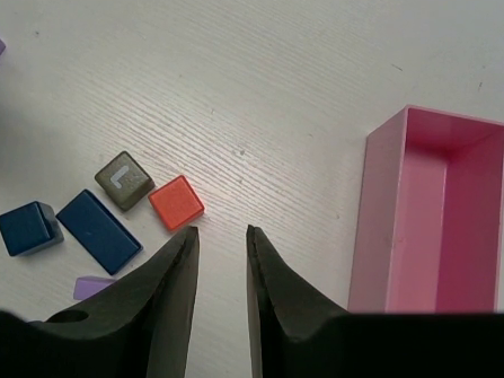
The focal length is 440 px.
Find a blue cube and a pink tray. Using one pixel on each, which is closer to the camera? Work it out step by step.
Blue cube: at (28, 227), depth ≈ 29.9 cm
Pink tray: at (432, 198), depth ≈ 35.7 cm
Depths: 29.9 < 35.7
Closer: blue cube
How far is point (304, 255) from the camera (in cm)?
34.2
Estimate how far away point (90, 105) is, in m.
0.344
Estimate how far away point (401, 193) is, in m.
0.355
